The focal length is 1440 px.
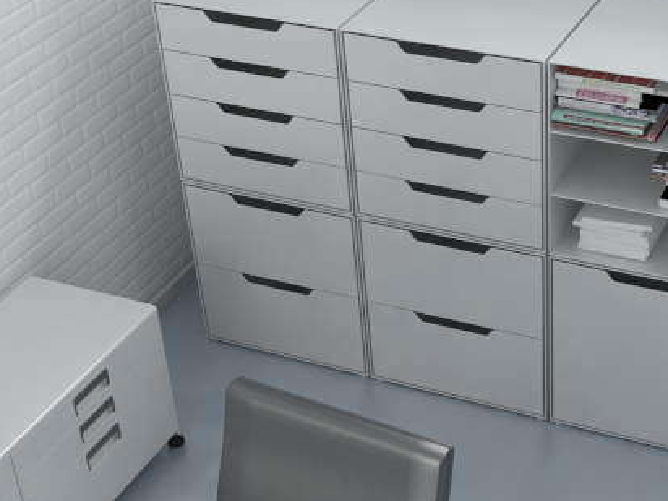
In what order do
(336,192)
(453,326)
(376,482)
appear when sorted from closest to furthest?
(376,482), (336,192), (453,326)

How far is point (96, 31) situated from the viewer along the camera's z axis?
425 centimetres

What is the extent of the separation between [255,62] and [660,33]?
110 cm

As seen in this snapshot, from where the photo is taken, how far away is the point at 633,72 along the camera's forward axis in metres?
3.42

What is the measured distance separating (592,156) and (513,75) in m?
0.42

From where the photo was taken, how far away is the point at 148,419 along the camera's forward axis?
4.01 metres

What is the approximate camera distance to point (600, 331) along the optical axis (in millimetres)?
3858

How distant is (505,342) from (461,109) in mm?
672

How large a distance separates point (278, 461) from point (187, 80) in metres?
1.58

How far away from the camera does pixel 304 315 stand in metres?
4.36

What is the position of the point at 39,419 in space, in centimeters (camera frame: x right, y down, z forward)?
(-70, 41, 358)

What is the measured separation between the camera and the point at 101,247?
14.7 feet

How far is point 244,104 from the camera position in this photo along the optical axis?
4039 mm

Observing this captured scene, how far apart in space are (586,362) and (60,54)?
169 cm

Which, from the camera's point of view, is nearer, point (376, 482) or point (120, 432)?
point (376, 482)

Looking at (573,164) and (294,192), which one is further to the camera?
(294,192)

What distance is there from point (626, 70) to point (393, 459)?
50.0 inches

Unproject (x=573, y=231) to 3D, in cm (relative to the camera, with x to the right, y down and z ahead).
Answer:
(65, -5, 388)

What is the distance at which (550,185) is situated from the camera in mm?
3690

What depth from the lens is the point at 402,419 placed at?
4194mm

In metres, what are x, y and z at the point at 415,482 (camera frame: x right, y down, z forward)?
(0.15, 0.43, 2.65)

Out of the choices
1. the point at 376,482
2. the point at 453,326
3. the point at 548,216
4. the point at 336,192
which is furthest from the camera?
the point at 453,326

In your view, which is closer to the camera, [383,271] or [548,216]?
[548,216]
